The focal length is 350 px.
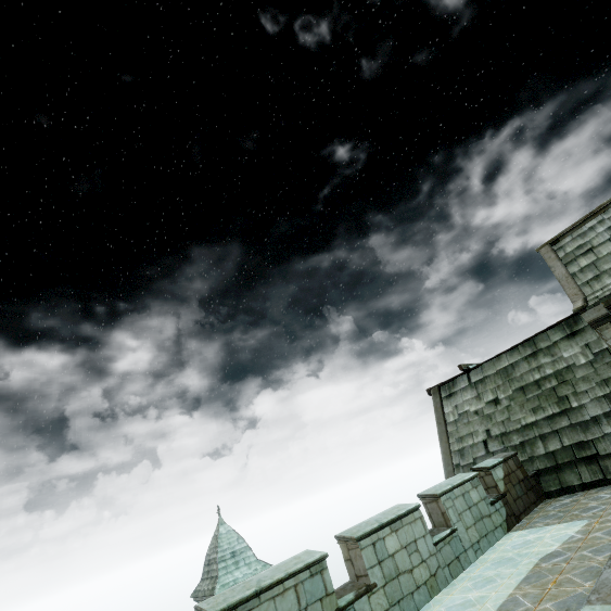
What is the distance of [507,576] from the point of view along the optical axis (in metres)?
7.23

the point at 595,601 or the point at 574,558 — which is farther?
the point at 574,558

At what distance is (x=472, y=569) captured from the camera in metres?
8.40

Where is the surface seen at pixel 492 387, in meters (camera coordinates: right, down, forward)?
(8.77, 3.86, 16.22)

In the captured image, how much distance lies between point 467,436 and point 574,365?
17.9ft

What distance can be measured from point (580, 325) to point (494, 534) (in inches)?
367

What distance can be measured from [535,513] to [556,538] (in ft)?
10.5

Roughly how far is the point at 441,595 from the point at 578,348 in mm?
11036

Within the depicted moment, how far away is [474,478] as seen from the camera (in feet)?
35.3

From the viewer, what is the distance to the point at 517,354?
16.0 m

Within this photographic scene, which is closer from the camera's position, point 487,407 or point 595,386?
point 595,386

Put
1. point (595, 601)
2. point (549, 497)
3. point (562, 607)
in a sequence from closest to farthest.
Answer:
1. point (595, 601)
2. point (562, 607)
3. point (549, 497)

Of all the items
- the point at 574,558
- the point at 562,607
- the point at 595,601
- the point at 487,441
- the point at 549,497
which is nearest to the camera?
the point at 595,601

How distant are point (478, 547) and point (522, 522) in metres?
2.51

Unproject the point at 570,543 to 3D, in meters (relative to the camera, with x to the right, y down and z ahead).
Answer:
(5.85, 5.24, 7.68)

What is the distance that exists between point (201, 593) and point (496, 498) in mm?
33006

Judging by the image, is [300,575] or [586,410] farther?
[586,410]

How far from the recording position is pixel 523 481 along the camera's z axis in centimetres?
1207

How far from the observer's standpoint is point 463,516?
31.2 feet

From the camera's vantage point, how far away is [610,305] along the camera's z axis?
10.7m

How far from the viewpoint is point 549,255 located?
1369cm

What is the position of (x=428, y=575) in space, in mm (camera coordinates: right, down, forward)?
(2763, 6058, 7856)

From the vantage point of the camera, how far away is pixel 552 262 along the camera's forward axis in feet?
44.0
